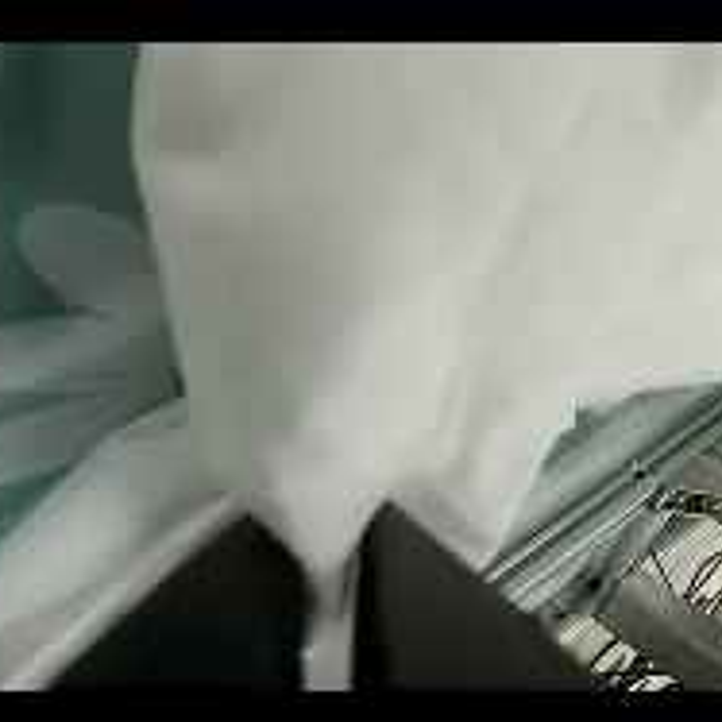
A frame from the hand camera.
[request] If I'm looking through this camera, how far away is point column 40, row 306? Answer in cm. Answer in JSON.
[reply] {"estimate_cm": 13.5}
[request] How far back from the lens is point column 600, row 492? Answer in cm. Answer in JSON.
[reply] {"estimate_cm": 40.0}
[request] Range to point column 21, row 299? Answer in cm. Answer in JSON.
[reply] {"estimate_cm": 13.2}
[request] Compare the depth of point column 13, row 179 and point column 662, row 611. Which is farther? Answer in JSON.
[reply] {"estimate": "point column 662, row 611"}
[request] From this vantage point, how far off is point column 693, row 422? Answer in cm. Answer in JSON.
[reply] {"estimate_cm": 42.1}
